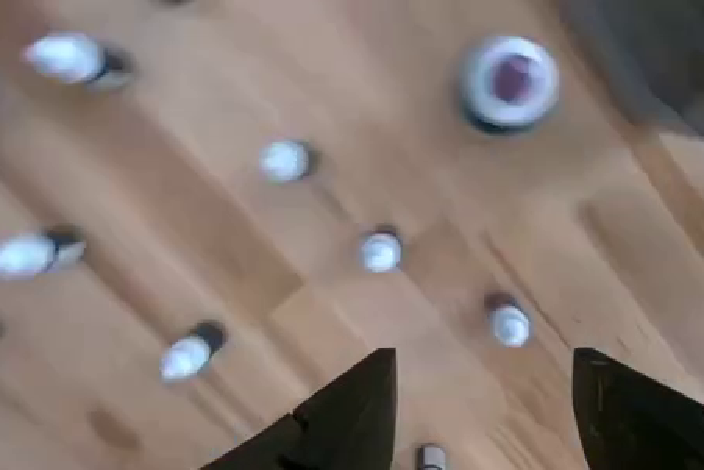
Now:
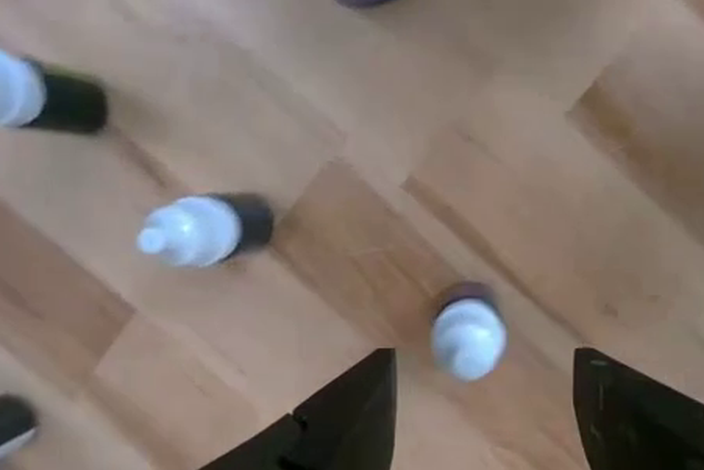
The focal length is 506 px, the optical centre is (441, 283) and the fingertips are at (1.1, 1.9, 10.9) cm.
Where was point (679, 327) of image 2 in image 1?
[610, 332]
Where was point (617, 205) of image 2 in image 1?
[590, 265]
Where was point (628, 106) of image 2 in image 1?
[605, 216]
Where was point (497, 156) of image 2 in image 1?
[531, 229]
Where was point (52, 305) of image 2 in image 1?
[255, 272]
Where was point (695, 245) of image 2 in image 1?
[625, 292]
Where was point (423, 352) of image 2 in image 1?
[470, 327]
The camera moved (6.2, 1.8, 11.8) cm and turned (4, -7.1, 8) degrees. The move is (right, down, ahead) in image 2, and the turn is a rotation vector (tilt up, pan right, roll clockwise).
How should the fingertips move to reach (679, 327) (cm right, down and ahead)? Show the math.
Same point in image 1: (610, 332)
Lens distortion: small, but the shift is too small to rely on once the turn is undone
Depth ≈ 15.2 cm
Right of the camera = (x - centre x) * depth / focal length = (679 - 441) * 15.2 / 506 = 7.1 cm
Down from the camera = (y - centre y) * depth / focal length = (327 - 283) * 15.2 / 506 = 1.3 cm
Offset = (right, down, depth) - fingertips = (7.1, 1.3, 15.2) - (1.1, 1.9, 10.9) = (6.0, -0.6, 4.3) cm
Would the fingertips close on that exact spot? no
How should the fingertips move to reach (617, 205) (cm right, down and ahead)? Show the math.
Same point in image 1: (590, 265)
Lens distortion: small
With the camera's turn undone = (590, 265) rotated by (-4, 7.1, -8) degrees = (659, 274)
Parallax in y = 274 - 205 = 69 px
Pixels from centre = 274 - 283 = -9 px
Depth = (focal length * move down - pixels from centre * move ahead) / parallax = (506 * 1.8 - (-9) * 11.8) / 69 = (910.8 - (-106.2)) / 69 = 1017 / 69 = 14.7 cm
Right of the camera = (x - centre x) * depth / focal length = (617 - 441) * 14.7 / 506 = 5.1 cm
Down from the camera = (y - centre y) * depth / focal length = (205 - 283) * 14.7 / 506 = -2.3 cm
Offset = (right, down, depth) - fingertips = (5.1, -2.3, 14.7) - (1.1, 1.9, 10.9) = (4.0, -4.2, 3.8) cm
Would the fingertips close on that exact spot? no
